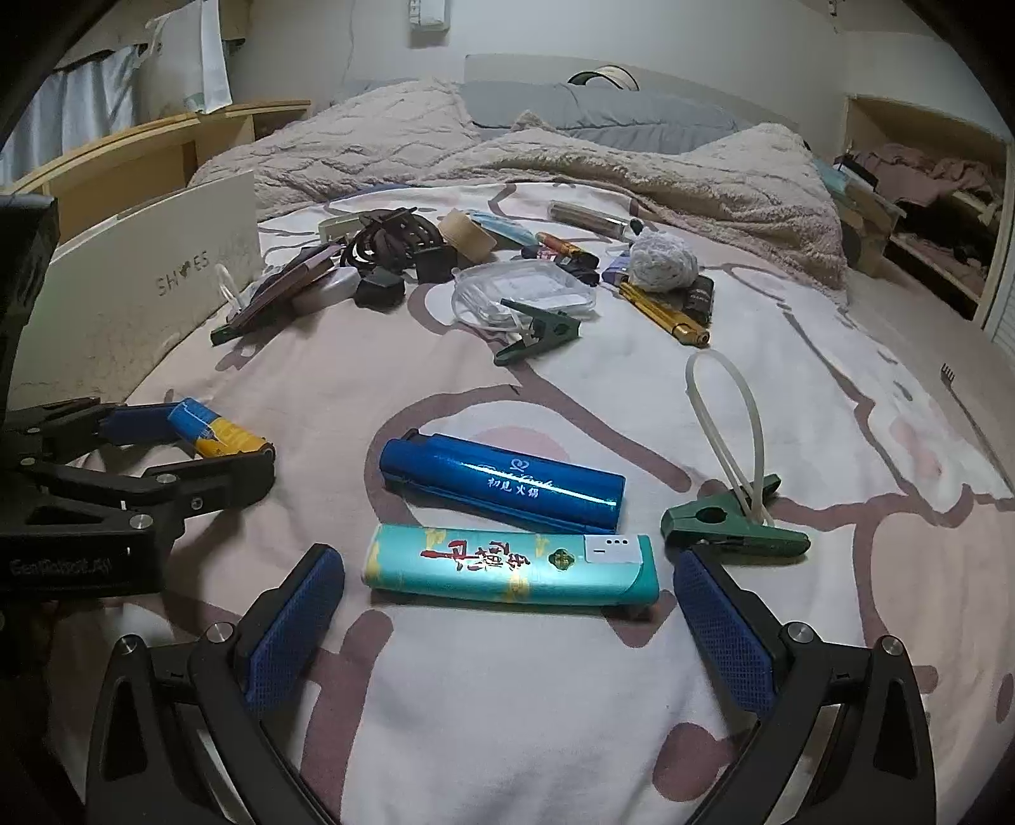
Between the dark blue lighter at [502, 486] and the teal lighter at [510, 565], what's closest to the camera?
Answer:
teal lighter
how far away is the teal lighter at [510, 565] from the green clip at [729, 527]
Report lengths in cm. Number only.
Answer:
6.5
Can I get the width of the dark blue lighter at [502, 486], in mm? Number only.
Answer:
20
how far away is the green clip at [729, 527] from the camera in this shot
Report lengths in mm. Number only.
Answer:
101
